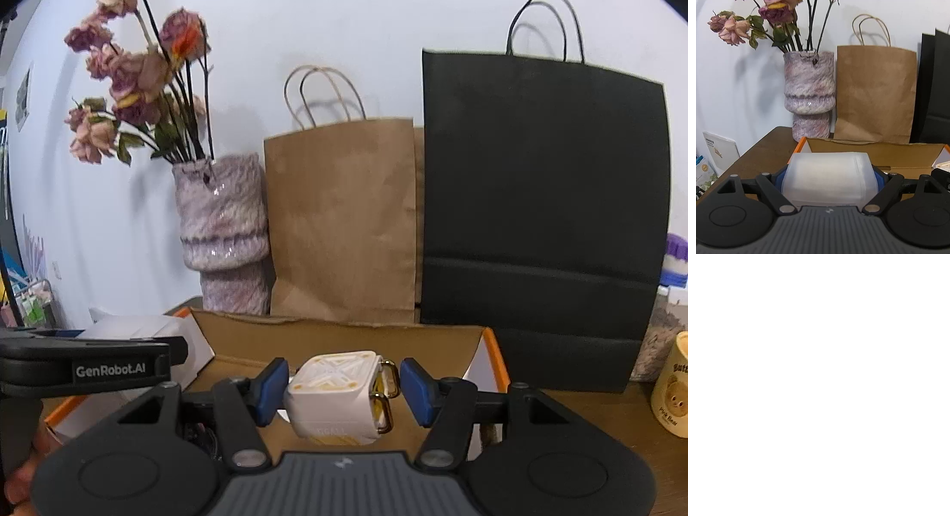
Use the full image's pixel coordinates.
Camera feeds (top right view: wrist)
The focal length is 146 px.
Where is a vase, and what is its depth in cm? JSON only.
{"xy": [809, 93], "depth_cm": 31.2}
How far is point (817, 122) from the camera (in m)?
0.370
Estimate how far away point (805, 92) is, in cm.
31.0
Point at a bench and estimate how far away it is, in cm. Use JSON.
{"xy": [760, 155], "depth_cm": 34.4}
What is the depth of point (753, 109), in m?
0.541
